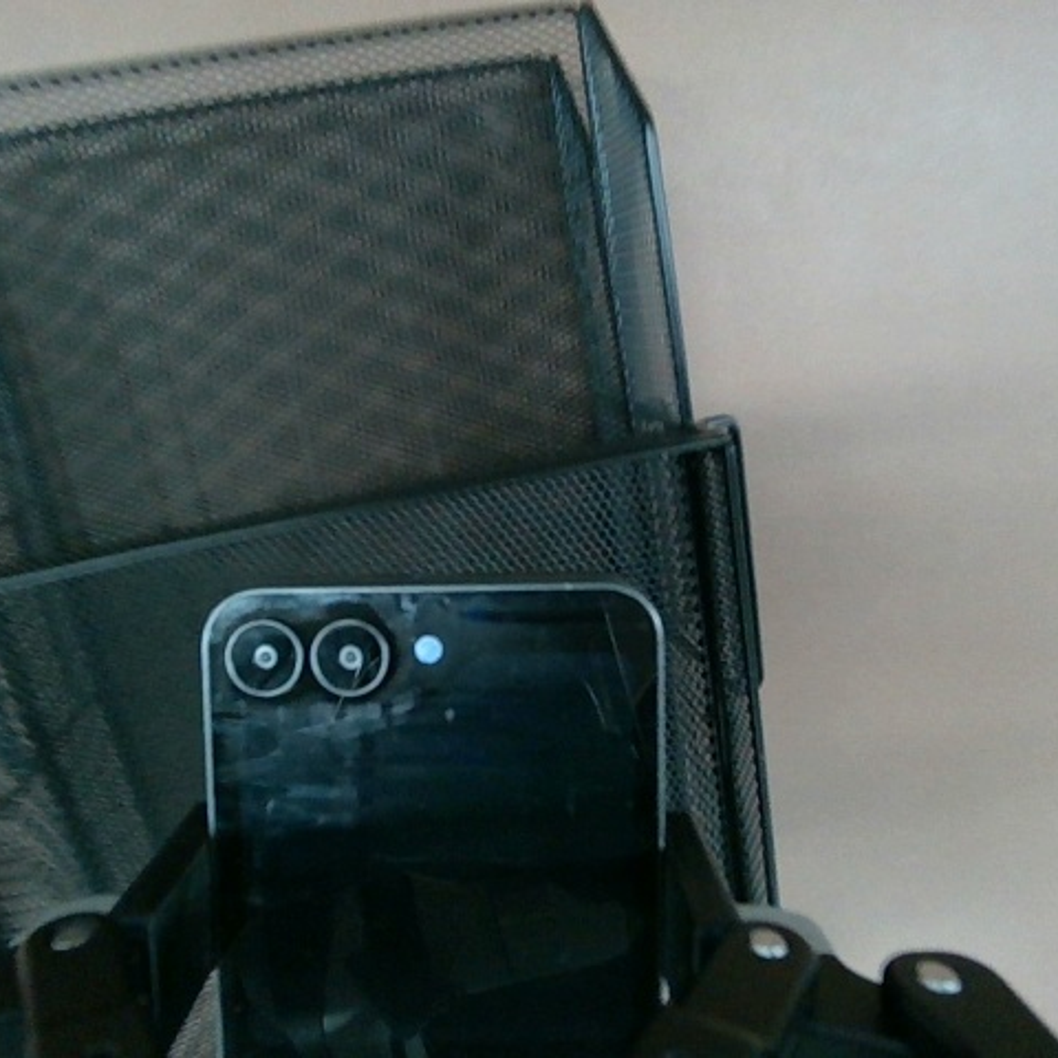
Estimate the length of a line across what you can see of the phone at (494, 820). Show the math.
True span ≈ 7.5 cm
Edges: (210, 825), (664, 818)
Span in the image = √((664 − 210)² + (825 − 818)²) = 454 px
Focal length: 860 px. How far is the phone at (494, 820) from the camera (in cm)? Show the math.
Distance = focal length × true span ÷ span in the image = 860 × 7.5 ÷ 454 = 14.2 cm
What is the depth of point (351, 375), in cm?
36.0
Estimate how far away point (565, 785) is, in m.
0.14
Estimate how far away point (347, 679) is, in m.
0.14
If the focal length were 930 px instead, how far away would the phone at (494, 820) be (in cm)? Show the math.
Distance = focal length × true span ÷ span in the image = 930 × 7.5 ÷ 454 = 15.4 cm
